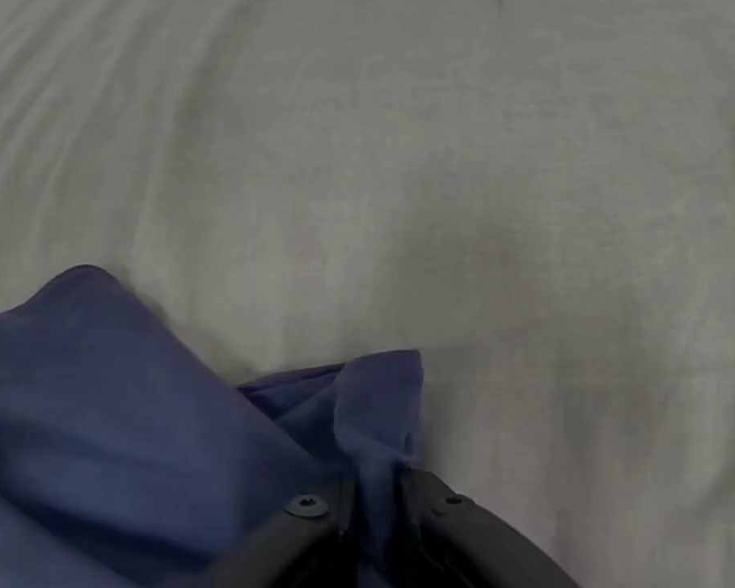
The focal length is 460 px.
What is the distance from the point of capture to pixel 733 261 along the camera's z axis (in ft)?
0.42

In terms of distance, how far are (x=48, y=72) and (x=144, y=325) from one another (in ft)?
0.84

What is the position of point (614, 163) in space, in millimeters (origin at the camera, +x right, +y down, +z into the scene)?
(96, -50, 157)

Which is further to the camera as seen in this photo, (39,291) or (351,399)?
(39,291)

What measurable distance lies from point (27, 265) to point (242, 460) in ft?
0.44

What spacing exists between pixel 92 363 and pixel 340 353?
78 mm

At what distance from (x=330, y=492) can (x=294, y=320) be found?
58mm

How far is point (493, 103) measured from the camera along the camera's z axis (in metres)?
0.18

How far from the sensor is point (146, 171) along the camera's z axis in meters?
0.18

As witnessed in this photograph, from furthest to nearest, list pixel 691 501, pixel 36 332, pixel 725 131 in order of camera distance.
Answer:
1. pixel 725 131
2. pixel 36 332
3. pixel 691 501

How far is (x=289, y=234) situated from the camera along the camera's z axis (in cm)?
15.6

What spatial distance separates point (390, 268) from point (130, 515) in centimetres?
10.9

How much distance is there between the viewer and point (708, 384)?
11.2 cm

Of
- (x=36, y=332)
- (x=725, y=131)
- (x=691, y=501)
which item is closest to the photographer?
(x=691, y=501)

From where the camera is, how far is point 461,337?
13.1 cm

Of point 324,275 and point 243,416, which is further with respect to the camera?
point 324,275

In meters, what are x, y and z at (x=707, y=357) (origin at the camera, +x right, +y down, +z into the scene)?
(0.105, 0.021, 0.116)

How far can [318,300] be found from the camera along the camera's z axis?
0.14 meters

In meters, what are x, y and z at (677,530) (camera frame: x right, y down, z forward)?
(0.083, 0.065, 0.095)

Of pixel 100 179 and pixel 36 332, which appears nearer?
pixel 36 332

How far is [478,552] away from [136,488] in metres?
0.10

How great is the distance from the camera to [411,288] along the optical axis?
14.1 cm

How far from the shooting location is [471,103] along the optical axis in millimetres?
181
